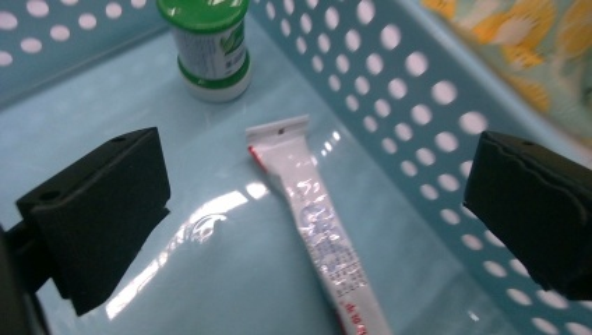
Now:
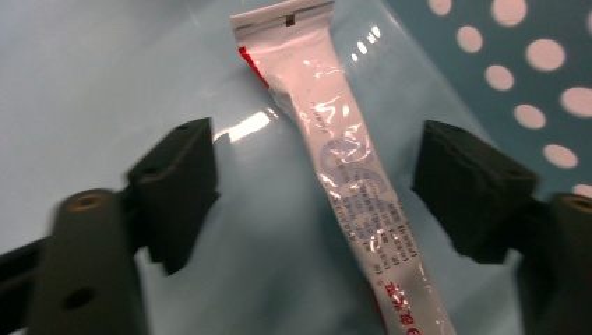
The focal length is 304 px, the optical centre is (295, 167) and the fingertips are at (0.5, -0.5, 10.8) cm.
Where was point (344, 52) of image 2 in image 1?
[315, 150]
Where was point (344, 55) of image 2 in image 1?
[315, 152]
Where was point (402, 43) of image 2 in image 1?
[353, 146]
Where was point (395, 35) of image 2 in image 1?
[348, 140]
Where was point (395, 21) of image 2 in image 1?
[348, 132]
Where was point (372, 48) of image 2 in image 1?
[333, 148]
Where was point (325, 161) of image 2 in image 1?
[303, 219]
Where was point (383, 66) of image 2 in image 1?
[341, 160]
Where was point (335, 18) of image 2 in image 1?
[309, 129]
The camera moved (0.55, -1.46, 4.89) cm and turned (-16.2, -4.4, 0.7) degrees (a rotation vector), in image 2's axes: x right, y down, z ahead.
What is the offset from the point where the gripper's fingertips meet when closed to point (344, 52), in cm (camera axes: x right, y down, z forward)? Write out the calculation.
Same point in image 1: (315, 150)
Lens distortion: small
Without the rotation = (315, 150) rotated by (16.2, 4.4, -0.7) degrees = (340, 59)
Parallax in y = 59 - 52 = 7 px, too small to triangulate
Depth by eye ≈ 11.3 cm
Right of the camera = (x - centre x) * depth / focal length = (344 - 295) * 11.3 / 304 = 1.8 cm
Down from the camera = (y - centre y) * depth / focal length = (52 - 167) * 11.3 / 304 = -4.3 cm
From the fingertips = (right, down, depth) - fingertips = (1.8, -4.3, 11.3) - (0.5, -0.5, 10.8) = (1.3, -3.8, 0.5) cm
Between the fingers? no
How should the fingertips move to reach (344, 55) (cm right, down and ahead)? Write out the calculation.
Same point in image 1: (315, 152)
Lens distortion: small
Without the rotation = (315, 152) rotated by (16.2, 4.4, -0.7) degrees = (340, 61)
Parallax in y = 61 - 55 = 6 px, too small to triangulate
Depth by eye ≈ 11.3 cm
Right of the camera = (x - centre x) * depth / focal length = (344 - 295) * 11.3 / 304 = 1.8 cm
Down from the camera = (y - centre y) * depth / focal length = (55 - 167) * 11.3 / 304 = -4.2 cm
From the fingertips = (right, down, depth) - fingertips = (1.8, -4.2, 11.3) - (0.5, -0.5, 10.8) = (1.3, -3.7, 0.5) cm
Between the fingers? no
